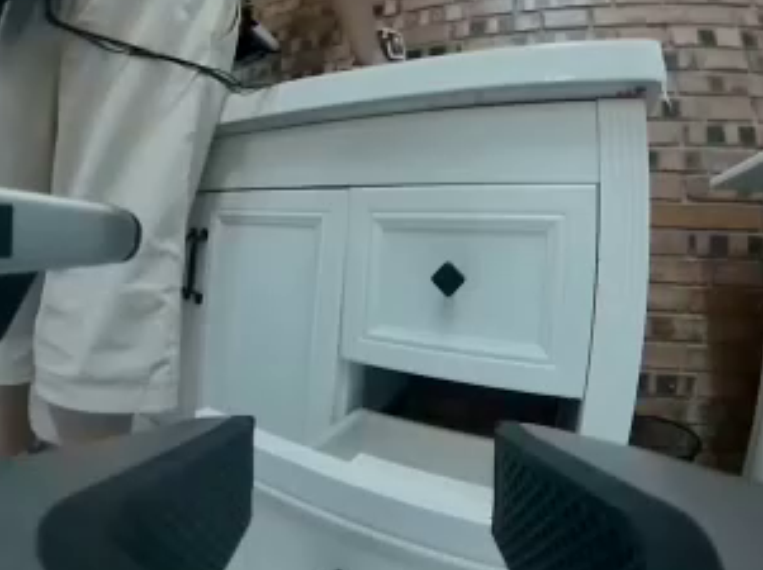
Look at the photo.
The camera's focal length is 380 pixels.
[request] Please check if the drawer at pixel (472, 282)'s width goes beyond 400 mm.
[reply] No.
